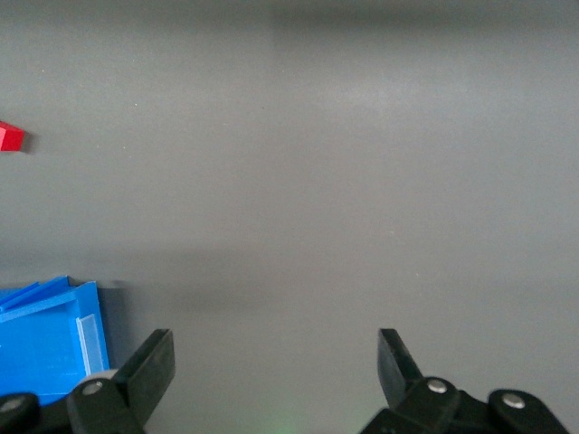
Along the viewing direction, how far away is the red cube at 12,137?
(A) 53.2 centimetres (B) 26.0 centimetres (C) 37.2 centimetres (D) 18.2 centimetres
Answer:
A
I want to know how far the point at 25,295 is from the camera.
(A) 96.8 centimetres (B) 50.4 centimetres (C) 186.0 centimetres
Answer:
B
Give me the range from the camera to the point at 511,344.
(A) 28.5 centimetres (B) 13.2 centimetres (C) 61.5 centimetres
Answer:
C
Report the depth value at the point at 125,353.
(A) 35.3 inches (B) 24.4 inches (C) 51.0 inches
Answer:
B
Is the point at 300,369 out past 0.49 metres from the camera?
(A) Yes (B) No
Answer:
A
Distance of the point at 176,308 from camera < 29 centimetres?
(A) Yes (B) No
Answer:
B
